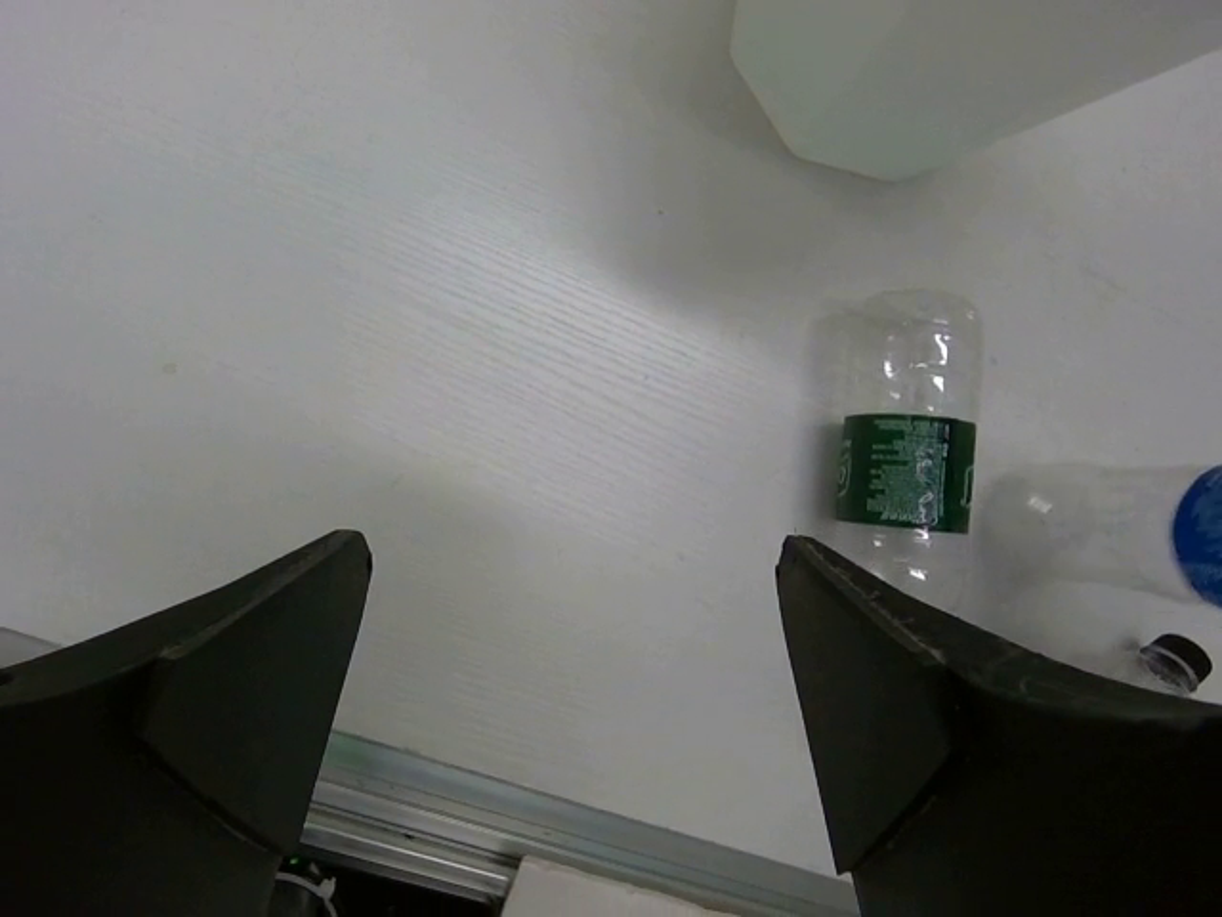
What's the actual width across the green label at pixel x=905, y=463, in m? Just the number. 0.060
Please tell me the depth of the blue label at pixel x=1198, y=516 as seen from the camera. (Unit: m) Just the number. 0.317
In three-dimensional space, how far apart are the green label at pixel x=905, y=463 and the blue label at pixel x=1198, y=516, in m? Just the number. 0.120
